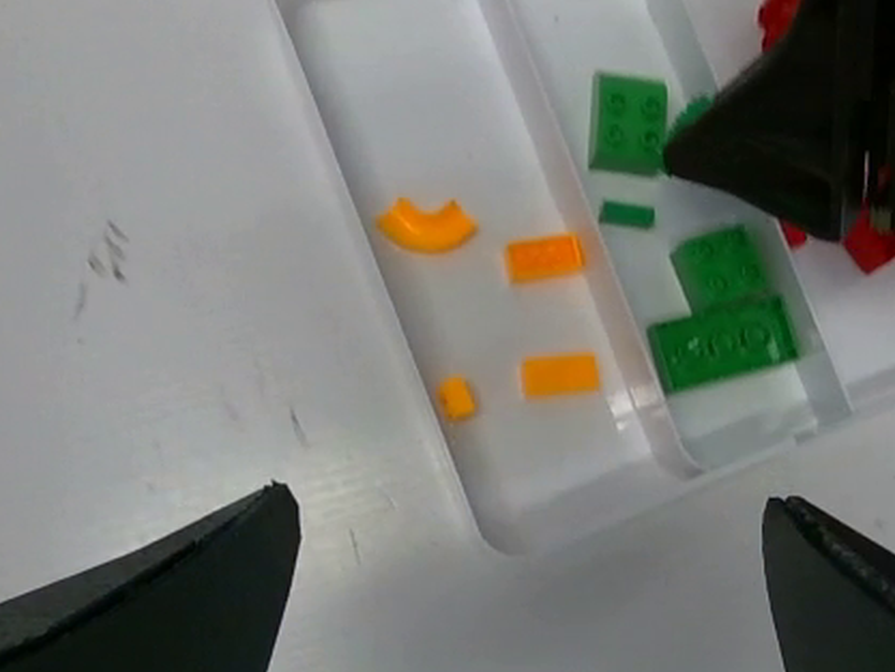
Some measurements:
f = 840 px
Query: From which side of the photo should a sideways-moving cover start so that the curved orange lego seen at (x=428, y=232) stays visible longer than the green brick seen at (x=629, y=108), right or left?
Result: right
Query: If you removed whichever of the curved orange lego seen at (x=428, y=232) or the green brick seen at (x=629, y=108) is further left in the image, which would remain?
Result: the green brick
